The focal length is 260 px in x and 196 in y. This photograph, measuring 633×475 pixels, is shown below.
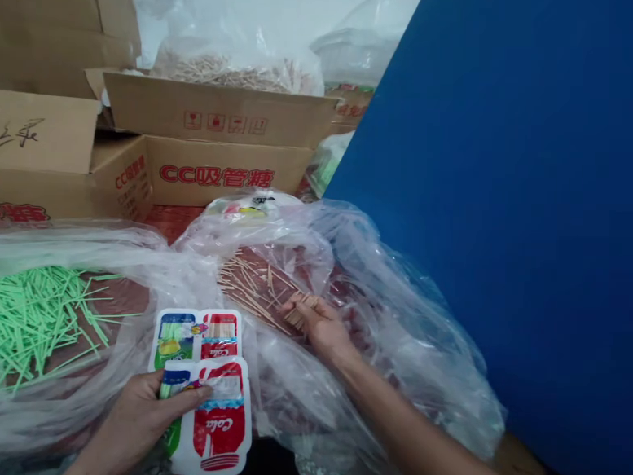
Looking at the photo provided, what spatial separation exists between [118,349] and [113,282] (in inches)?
6.39

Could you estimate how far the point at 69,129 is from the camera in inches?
10.52

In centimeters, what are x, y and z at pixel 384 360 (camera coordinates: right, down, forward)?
(9.7, 24.8, 44.4)

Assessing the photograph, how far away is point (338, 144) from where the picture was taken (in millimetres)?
714

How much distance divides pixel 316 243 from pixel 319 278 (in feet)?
0.294

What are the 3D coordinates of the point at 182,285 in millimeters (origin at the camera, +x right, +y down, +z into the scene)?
(-205, 102, 364)

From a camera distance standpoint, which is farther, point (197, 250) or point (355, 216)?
point (355, 216)

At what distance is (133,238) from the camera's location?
0.362m

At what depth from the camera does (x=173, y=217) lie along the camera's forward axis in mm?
629

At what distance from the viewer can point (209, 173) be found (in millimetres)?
616

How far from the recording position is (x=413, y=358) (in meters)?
0.418

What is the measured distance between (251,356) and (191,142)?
1.891ft

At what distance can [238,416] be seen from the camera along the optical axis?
247mm

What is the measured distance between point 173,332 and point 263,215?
391 millimetres

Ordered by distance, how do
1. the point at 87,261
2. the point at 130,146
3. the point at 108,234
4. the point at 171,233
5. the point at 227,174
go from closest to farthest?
the point at 87,261 < the point at 108,234 < the point at 130,146 < the point at 171,233 < the point at 227,174

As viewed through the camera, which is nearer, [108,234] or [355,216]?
[108,234]

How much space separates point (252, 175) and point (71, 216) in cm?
45.1

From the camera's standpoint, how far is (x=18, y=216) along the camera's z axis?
294 mm

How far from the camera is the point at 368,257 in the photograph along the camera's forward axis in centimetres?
48.4

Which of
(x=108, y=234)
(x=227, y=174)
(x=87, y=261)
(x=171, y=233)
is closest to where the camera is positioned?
(x=87, y=261)

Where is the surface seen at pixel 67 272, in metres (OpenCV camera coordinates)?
(-0.446, 0.088, 0.356)

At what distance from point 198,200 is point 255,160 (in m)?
0.234
